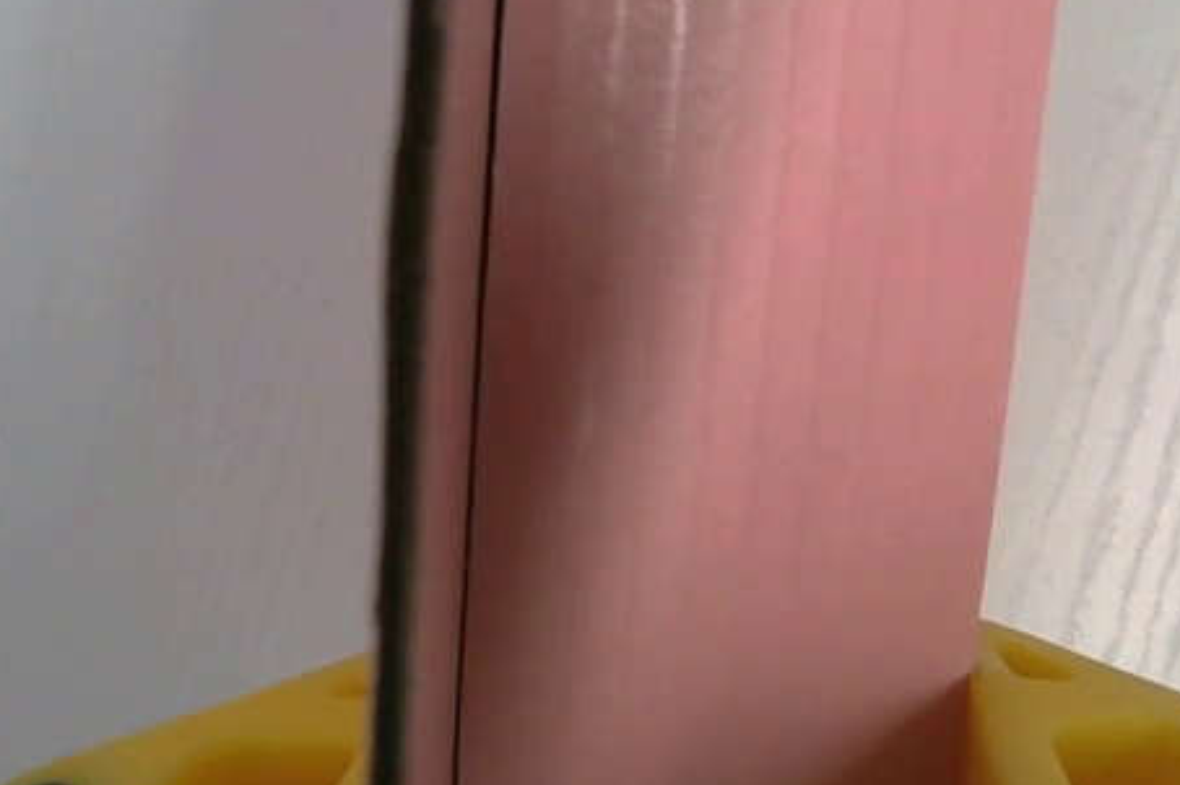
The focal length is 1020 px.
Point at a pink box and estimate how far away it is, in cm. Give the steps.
Location: (762, 248)
Edge pixels: (426, 275), (1017, 318)
Span in the image = √((1017 − 426)² + (318 − 275)²) = 593 px
Real span ≈ 4.0 cm
Depth = focal length × real span / span in the image = 1020 × 4.0 / 593 = 6.9 cm
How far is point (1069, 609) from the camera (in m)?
0.172
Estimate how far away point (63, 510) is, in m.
0.189
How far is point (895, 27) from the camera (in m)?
0.066
